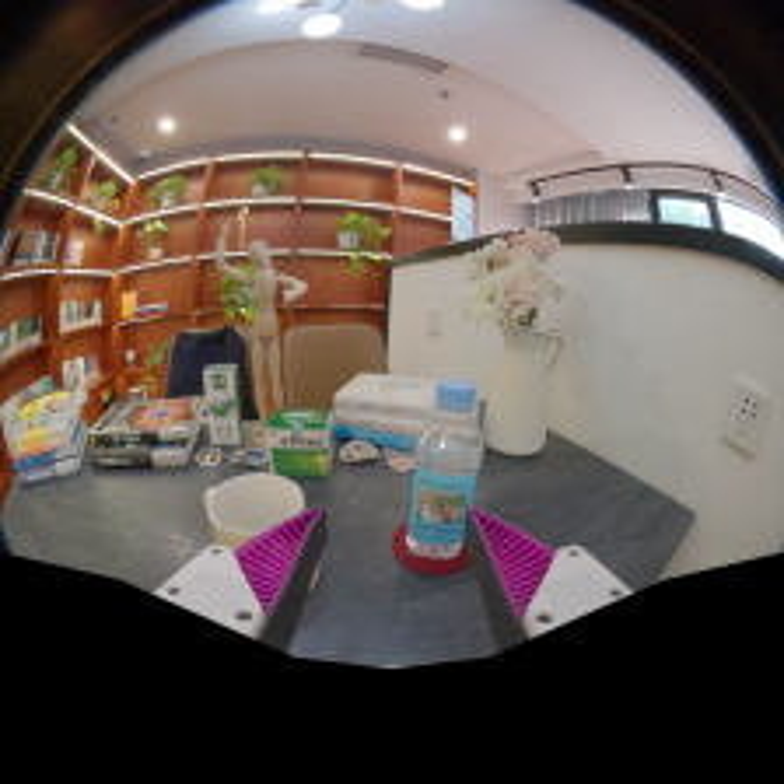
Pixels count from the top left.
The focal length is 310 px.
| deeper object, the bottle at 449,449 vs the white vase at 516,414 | the white vase |
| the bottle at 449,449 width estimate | 47 mm |
